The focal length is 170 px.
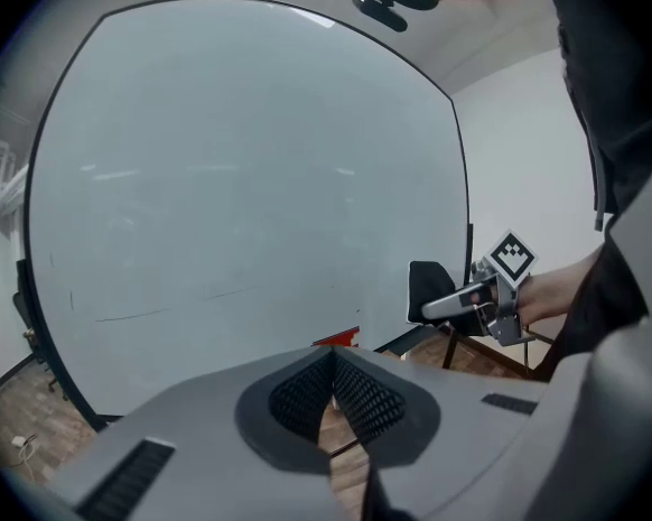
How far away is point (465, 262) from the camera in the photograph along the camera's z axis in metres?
0.585

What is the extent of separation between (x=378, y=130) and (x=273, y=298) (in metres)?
0.403

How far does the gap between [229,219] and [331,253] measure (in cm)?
16.9

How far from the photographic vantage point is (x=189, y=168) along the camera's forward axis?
0.177 m

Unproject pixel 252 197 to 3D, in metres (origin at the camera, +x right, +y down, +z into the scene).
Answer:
(-0.104, -0.090, 0.222)

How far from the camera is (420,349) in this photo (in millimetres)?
1532

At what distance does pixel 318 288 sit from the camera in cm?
28.6

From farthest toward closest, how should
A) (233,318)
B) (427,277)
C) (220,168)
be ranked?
1. (427,277)
2. (233,318)
3. (220,168)

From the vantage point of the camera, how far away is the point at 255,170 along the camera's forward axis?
21.9 centimetres

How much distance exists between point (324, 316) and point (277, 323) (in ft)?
0.280

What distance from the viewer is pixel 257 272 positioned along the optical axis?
23.6 centimetres

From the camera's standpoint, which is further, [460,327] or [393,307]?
[393,307]

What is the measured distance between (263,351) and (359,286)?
0.210 m

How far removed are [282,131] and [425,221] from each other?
398 mm

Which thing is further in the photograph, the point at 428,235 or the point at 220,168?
the point at 428,235

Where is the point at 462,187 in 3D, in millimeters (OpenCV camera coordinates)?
(525, -285, 522)

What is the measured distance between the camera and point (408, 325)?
1.402 feet

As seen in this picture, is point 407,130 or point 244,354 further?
point 407,130

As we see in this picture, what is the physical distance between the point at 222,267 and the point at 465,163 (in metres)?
0.888

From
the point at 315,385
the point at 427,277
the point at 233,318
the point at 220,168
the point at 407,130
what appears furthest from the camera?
the point at 407,130

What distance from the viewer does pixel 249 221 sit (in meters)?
0.224

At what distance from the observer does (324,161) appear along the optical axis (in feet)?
0.875

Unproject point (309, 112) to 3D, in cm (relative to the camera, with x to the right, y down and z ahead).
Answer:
(-2.9, -26.1, 24.2)
